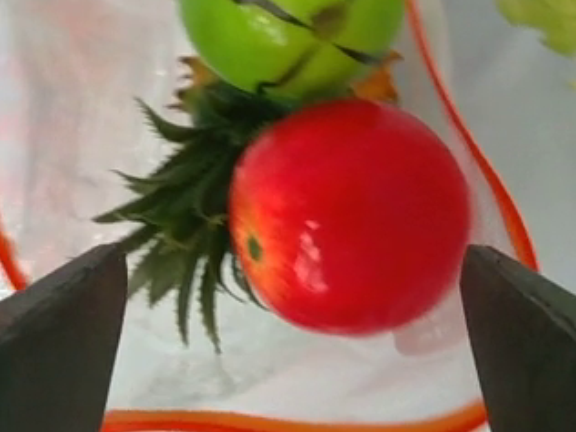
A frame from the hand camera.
**What is the true 3D distance from the green fruit @ (288, 6) to the surface at (431, 358)? (Unit: inches)**
9.1 inches.

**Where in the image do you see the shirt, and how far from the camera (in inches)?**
I can't spot any shirt.

**Where in the image do you see the pineapple, and how far from the camera (in inches)?**
(185, 226), 11.2 inches

**Find the red fruit. Give the pixel, then the depth in inches.**
(352, 216), 8.6 inches

